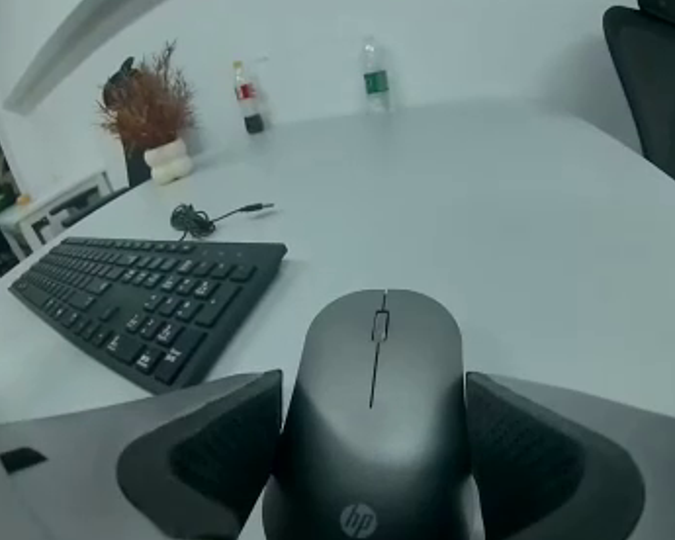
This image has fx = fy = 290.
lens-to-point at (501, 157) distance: 0.319 m.
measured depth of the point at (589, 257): 0.155 m.
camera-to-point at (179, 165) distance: 0.592 m.
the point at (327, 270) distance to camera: 0.212 m.
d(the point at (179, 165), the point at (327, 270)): 0.557 m.
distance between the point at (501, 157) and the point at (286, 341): 0.332 m.
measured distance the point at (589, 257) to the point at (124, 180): 1.934 m.
